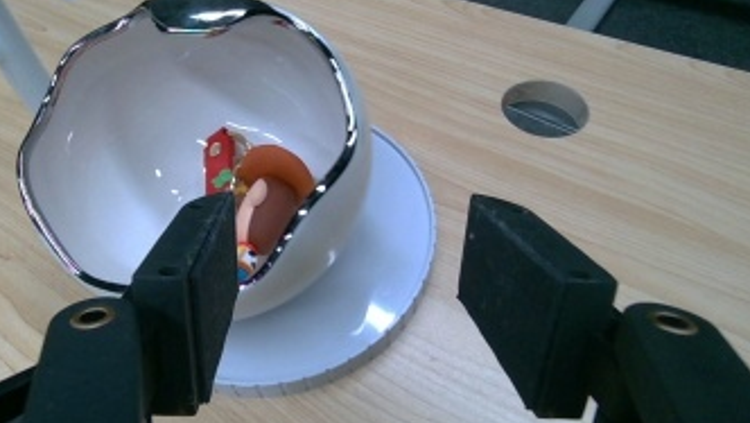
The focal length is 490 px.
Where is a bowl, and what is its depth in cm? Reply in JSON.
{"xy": [204, 98], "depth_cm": 24.7}
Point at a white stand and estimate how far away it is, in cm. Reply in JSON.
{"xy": [3, 41], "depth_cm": 23.6}
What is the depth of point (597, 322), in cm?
7.3
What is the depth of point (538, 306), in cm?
7.7
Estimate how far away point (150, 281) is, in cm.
7.1
